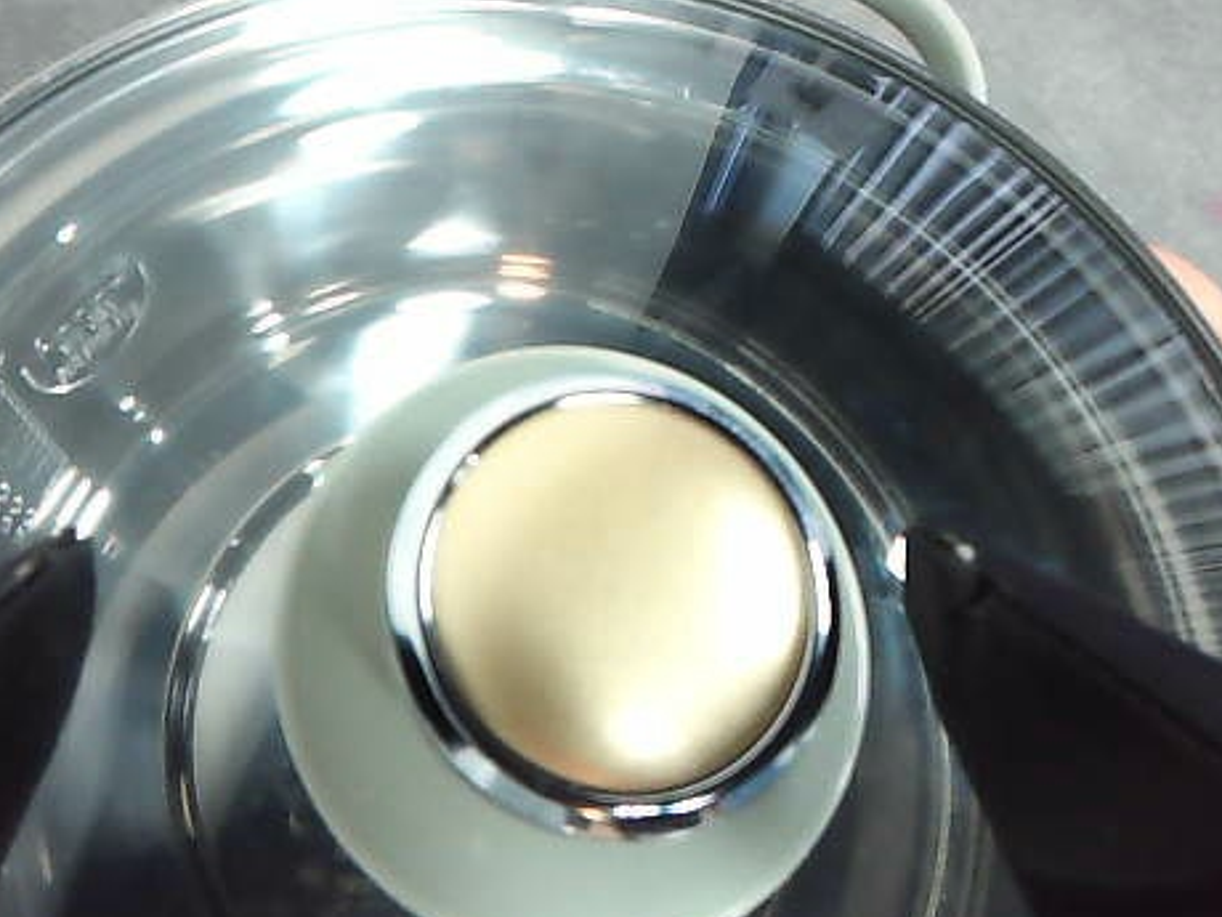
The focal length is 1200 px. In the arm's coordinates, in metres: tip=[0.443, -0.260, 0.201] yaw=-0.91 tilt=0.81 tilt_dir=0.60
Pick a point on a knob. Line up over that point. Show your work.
Knob: at (601, 596)
Where the gripper would land: (499, 562)
Gap right in the image ≈ 0.011 m
Gap up in the image ≈ -0.006 m
Image right, in the arm's axes = (cos(yaw), sin(yaw)) = (cos(-0.91), sin(-0.91)) = (0.614, -0.790)
Image up, in the arm's axes = (-sin(yaw), cos(yaw)) = (0.790, 0.614)
Move = gap right · image right + gap up · image up = 0.011 · (0.614, -0.790) + (-0.006) · (0.790, 0.614) = (0.002, -0.012) m
Goal = tip + move = (0.443, -0.260) + (0.002, -0.012) = (0.445, -0.272) m
Length of the move = √(0.002² + (-0.012)²) = 0.012 m
Already lined up (within 0.02 m)? 0.012 < 0.02, so yes
